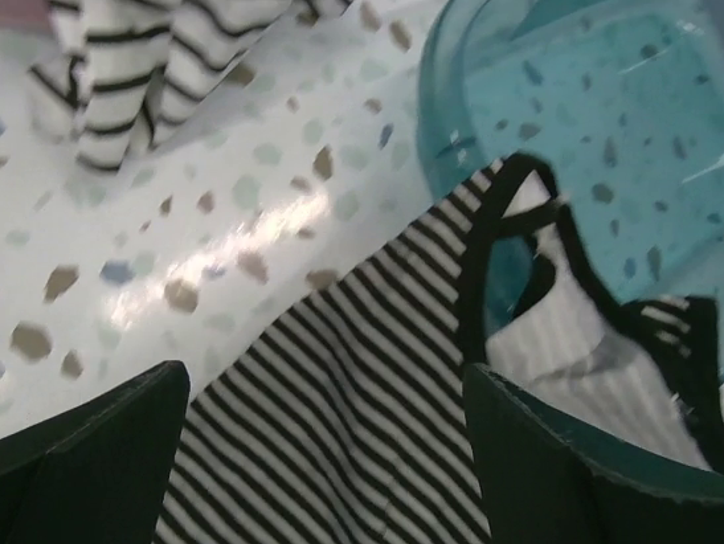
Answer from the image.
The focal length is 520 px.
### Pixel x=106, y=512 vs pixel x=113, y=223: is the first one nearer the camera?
yep

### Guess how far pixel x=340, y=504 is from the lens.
roughly 0.241 m

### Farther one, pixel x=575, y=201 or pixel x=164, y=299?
pixel x=575, y=201

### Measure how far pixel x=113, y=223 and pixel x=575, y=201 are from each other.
roughly 0.300 m

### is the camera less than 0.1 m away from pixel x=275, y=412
nope

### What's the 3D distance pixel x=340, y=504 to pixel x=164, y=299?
roughly 0.134 m

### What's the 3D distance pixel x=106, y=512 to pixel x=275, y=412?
roughly 0.151 m

